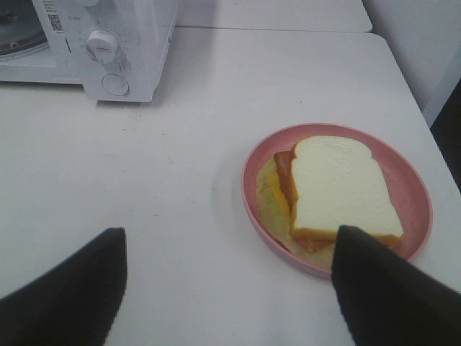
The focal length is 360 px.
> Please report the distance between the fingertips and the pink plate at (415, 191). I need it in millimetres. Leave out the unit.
363
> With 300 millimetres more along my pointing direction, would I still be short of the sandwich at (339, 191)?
No.
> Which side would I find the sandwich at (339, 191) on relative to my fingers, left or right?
right
